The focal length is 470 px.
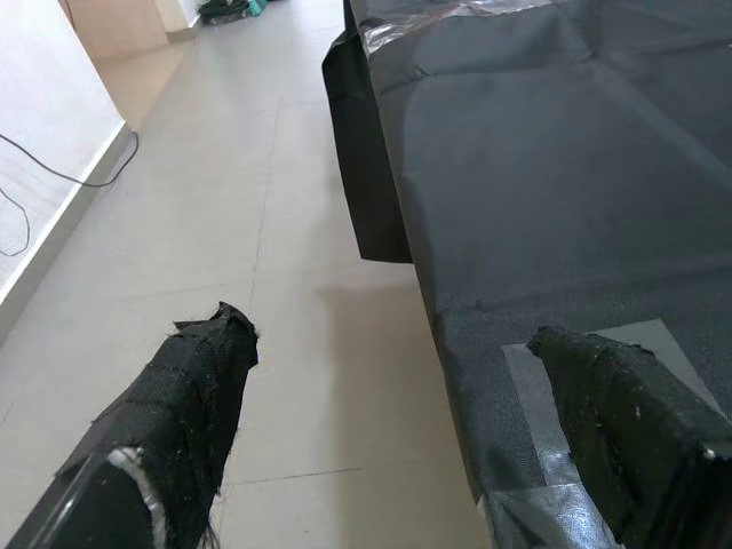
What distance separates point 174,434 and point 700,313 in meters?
0.159

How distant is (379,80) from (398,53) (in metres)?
0.040

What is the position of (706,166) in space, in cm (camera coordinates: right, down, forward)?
(14.7, -4.8, 20.0)

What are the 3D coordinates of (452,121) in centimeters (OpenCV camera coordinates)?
(4.8, -8.7, 26.1)

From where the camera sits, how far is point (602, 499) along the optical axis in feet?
0.256

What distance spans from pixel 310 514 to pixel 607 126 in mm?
792

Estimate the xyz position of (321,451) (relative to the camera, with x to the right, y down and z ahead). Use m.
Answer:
(-0.087, 0.335, 0.892)

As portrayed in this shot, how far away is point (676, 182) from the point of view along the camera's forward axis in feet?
0.644

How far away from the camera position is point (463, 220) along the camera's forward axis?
0.664 ft

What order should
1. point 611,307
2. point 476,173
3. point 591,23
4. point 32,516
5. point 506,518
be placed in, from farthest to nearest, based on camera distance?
point 591,23
point 476,173
point 611,307
point 506,518
point 32,516

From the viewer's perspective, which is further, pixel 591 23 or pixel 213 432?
pixel 591 23

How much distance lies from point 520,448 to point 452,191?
0.405 ft

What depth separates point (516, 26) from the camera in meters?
0.340

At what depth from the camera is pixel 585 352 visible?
0.084 meters

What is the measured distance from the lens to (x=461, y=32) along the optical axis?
0.350 m

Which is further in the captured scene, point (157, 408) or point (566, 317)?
point (566, 317)

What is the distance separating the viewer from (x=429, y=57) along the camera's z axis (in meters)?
0.326

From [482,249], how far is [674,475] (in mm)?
131

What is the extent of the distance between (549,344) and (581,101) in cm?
21.0

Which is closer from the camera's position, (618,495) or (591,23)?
(618,495)

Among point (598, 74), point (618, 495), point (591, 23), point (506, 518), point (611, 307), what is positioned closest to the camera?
point (618, 495)

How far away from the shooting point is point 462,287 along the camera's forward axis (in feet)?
0.576

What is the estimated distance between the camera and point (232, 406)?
8.8 centimetres
